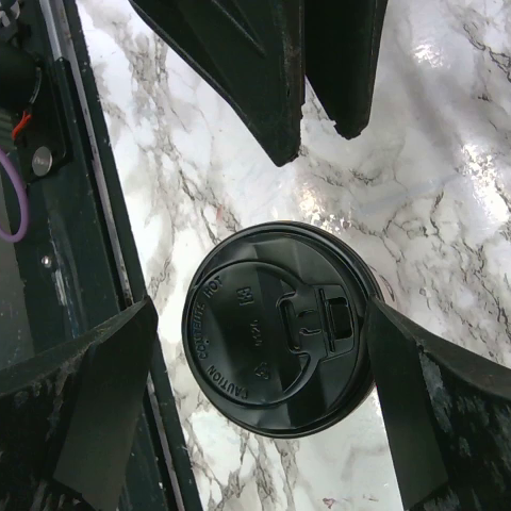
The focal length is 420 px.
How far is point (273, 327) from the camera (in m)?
0.165
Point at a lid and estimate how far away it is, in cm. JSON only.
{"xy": [279, 325], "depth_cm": 16.4}
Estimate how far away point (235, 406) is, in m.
0.169
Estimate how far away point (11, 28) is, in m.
0.447
